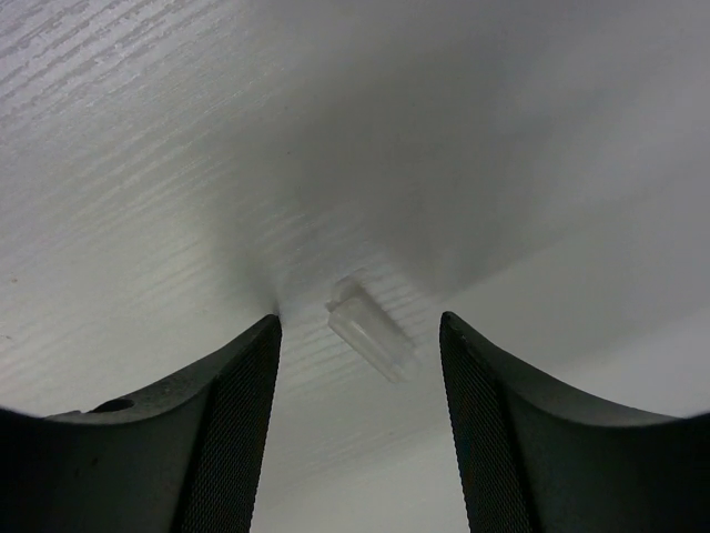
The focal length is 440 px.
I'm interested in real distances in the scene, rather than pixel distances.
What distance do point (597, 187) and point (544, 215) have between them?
1.8 centimetres

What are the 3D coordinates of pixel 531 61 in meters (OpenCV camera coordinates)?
(0.045, -0.055, 0.114)

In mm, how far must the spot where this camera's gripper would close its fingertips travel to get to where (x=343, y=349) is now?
18

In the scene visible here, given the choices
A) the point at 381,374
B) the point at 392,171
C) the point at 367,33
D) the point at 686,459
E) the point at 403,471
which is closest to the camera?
the point at 686,459

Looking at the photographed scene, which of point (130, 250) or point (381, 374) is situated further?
point (381, 374)

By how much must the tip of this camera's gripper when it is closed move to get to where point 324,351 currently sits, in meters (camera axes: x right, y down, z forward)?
(-0.012, 0.012, 0.012)

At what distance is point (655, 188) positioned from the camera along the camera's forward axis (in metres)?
0.14

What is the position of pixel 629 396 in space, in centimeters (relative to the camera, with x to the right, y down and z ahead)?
(12.6, 6.0, 20.3)

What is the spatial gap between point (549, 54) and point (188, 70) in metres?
0.09

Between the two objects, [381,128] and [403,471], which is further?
[403,471]

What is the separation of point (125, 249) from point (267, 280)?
43 mm

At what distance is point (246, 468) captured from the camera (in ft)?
0.35

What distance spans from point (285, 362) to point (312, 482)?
80 millimetres

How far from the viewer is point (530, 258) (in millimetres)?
150

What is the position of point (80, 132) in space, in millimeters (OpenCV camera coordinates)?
(-72, -35, 110)

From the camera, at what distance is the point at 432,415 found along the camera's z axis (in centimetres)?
19.0

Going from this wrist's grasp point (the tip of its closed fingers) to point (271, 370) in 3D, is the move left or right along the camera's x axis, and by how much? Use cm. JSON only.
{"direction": "left", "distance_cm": 2.6}

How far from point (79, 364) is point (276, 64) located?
0.12m

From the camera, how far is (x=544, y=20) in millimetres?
109

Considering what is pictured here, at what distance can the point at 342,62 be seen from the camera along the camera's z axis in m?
0.11

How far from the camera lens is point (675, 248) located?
156mm

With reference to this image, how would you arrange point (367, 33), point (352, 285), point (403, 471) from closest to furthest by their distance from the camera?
point (367, 33) < point (352, 285) < point (403, 471)

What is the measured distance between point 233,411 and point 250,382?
14 mm

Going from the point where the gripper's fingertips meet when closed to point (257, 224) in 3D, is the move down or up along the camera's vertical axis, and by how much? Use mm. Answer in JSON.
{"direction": "up", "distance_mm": 32}

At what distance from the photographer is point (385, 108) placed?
116mm

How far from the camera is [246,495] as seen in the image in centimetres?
10.7

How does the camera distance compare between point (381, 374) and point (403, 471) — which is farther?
point (403, 471)
